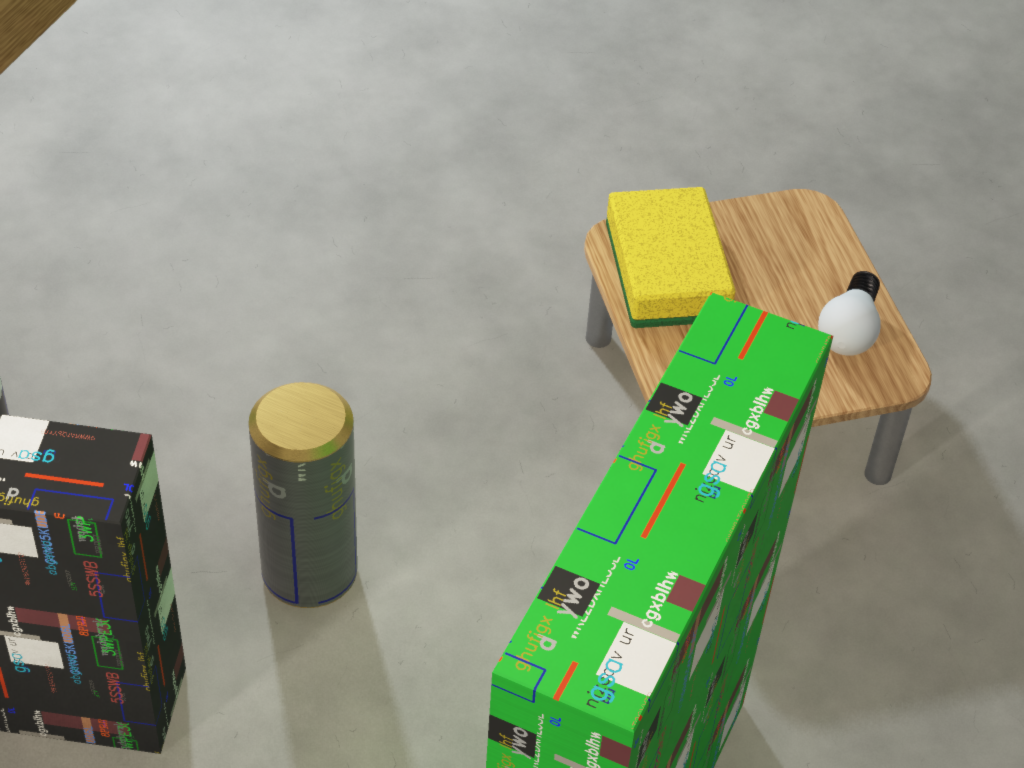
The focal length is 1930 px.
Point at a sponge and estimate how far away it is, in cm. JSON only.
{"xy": [666, 254], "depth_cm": 109.5}
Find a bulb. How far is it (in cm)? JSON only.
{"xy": [853, 316], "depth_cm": 106.0}
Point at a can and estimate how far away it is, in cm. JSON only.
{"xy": [305, 493], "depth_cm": 97.9}
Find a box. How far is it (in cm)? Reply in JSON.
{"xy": [668, 561], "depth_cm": 73.1}
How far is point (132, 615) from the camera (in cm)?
90.1
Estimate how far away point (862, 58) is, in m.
1.403
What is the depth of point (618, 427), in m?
1.156
